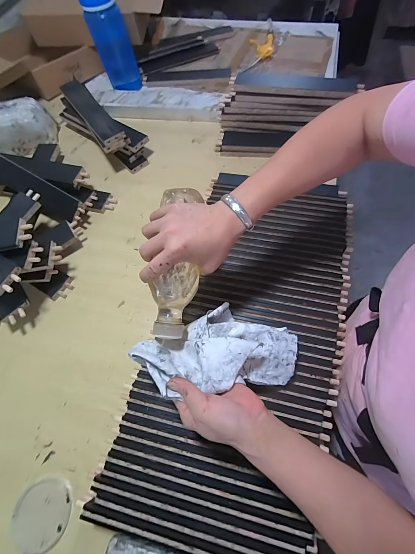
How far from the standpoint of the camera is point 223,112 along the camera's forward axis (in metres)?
0.669

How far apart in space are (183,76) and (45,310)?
34.04 inches

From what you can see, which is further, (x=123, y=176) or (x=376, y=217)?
(x=376, y=217)

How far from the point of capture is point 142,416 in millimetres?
414

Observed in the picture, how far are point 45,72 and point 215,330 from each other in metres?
0.985

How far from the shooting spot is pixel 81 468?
0.442 m

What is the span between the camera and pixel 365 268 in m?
1.410

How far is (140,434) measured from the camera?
40.5 centimetres

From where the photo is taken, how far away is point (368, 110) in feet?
0.926

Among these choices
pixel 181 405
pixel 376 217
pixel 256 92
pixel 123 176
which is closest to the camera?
pixel 181 405

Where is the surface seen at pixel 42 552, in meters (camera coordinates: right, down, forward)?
(-0.230, 0.385, 0.404)

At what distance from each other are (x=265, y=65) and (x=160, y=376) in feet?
3.427

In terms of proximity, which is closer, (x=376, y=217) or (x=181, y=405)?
(x=181, y=405)

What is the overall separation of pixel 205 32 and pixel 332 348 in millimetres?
1203

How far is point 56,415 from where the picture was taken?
48.2cm

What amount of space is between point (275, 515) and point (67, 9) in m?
1.607

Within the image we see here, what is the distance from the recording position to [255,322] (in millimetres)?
446

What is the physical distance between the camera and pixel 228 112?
2.176 feet

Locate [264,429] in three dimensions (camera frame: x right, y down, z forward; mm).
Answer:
(64, 166, 295)

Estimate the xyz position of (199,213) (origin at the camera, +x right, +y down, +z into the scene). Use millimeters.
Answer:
(-9, -82, 326)

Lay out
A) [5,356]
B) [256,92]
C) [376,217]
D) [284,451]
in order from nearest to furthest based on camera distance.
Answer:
[284,451] < [5,356] < [256,92] < [376,217]

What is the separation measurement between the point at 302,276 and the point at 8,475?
0.587 m

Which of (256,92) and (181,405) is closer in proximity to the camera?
(181,405)
